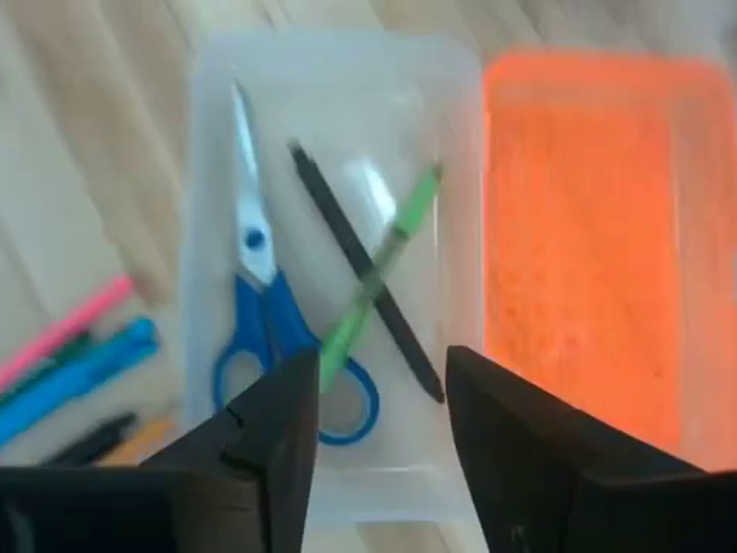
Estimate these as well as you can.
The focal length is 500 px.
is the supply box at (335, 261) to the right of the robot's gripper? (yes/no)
No.
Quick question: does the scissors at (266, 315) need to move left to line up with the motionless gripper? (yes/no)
No.
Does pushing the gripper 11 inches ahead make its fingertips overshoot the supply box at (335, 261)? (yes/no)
Yes.
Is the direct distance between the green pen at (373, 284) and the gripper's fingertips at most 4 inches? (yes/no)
No.
